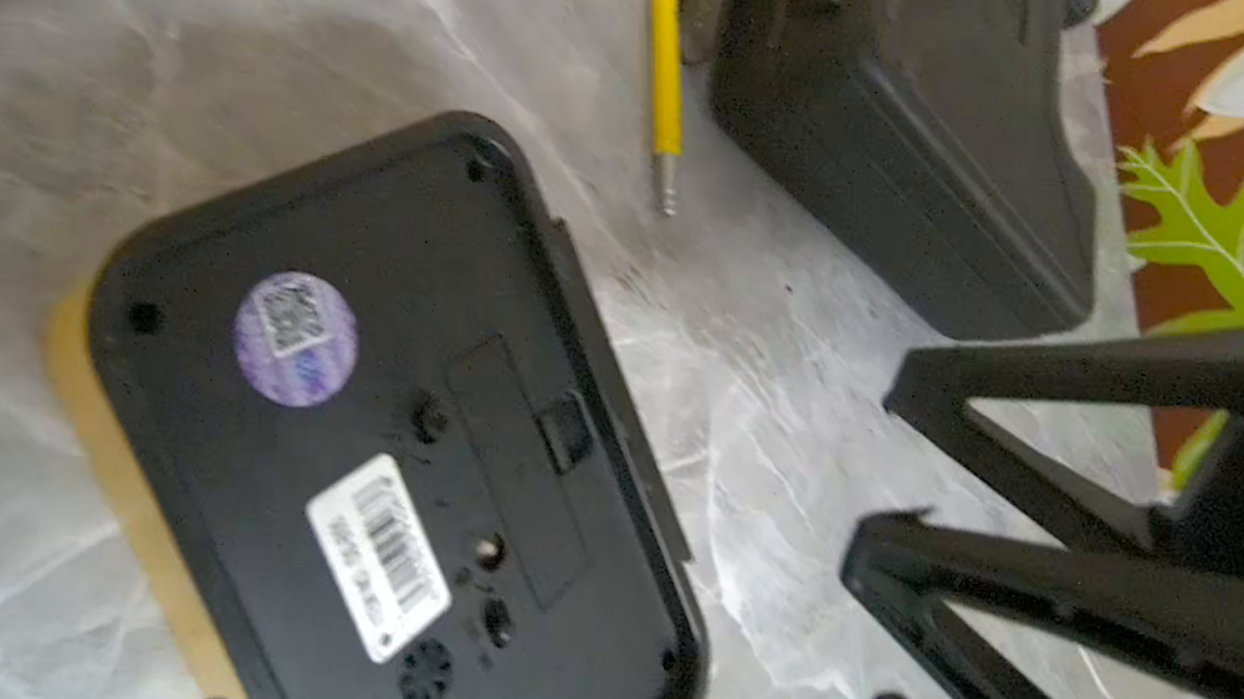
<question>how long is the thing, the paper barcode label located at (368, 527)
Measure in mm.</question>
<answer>I'd guess 32 mm.</answer>
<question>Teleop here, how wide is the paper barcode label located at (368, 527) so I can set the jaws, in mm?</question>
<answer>About 19 mm, judging by the image.</answer>
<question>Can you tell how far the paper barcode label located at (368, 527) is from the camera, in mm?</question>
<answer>It's roughly 159 mm from the lens.</answer>
